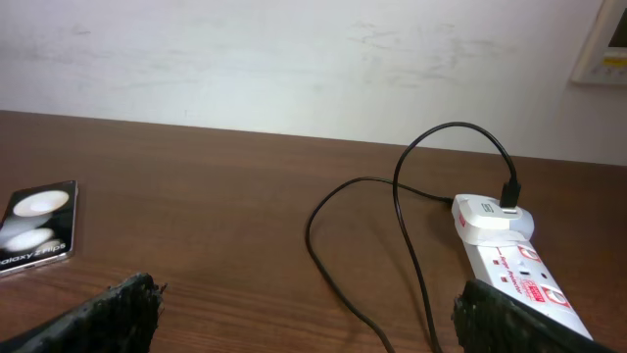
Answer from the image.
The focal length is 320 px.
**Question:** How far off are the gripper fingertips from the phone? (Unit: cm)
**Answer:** About 43.6cm.

